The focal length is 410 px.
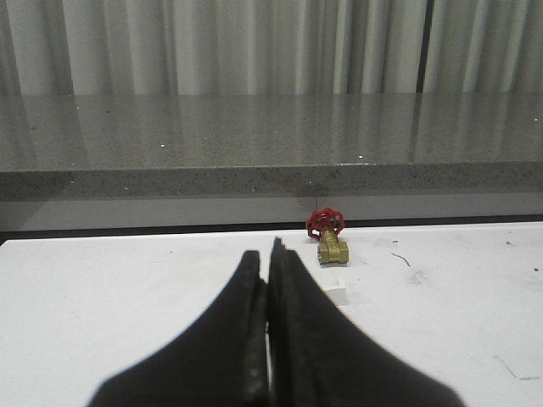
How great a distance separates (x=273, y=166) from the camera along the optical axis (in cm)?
55.7

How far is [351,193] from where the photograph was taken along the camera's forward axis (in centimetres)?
58.2

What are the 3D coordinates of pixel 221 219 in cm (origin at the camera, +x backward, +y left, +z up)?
(-58.6, 7.1, -4.9)

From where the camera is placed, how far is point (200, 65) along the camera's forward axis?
42.93 inches

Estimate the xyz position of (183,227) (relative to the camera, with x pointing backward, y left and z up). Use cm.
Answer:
(-59.0, 12.5, -6.1)

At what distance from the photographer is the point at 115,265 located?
0.500 meters

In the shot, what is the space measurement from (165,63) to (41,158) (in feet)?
1.948

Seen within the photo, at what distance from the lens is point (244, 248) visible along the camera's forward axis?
539 mm

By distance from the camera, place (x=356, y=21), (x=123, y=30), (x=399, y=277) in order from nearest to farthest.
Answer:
(x=399, y=277) < (x=123, y=30) < (x=356, y=21)

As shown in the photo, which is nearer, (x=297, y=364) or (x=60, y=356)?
(x=297, y=364)

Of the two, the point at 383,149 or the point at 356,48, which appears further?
the point at 356,48

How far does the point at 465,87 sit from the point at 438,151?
68.5cm

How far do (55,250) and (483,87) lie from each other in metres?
1.179

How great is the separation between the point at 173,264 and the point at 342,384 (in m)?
0.464

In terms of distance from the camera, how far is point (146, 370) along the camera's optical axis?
0.063m

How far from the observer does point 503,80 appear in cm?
119.7

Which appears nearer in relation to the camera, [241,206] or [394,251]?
[394,251]

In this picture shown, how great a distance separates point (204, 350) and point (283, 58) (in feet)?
3.704

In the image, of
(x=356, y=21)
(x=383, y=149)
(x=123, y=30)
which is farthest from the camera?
(x=356, y=21)

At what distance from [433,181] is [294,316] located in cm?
54.0

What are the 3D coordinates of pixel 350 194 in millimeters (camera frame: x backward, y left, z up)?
(-583, -110, -14)

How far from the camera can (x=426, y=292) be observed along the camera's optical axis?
1.472ft

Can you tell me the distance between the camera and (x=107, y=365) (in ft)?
1.158
